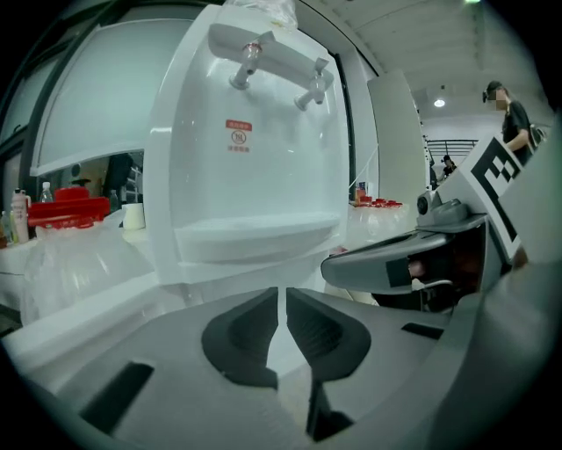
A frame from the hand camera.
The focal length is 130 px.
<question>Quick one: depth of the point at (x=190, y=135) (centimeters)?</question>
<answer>11.0 cm</answer>
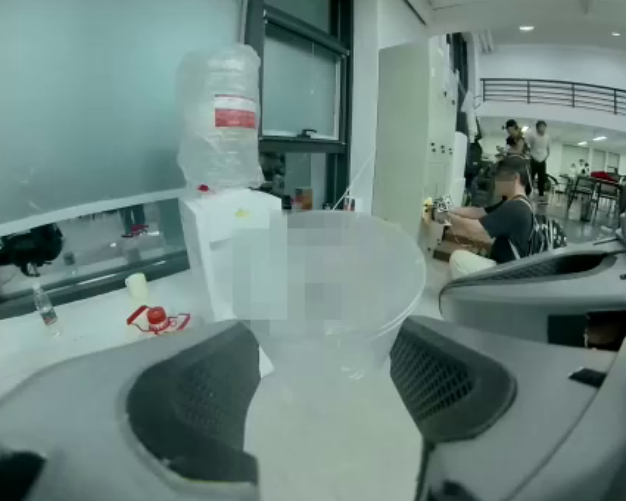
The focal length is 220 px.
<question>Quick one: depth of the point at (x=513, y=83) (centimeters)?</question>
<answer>382.0 cm</answer>
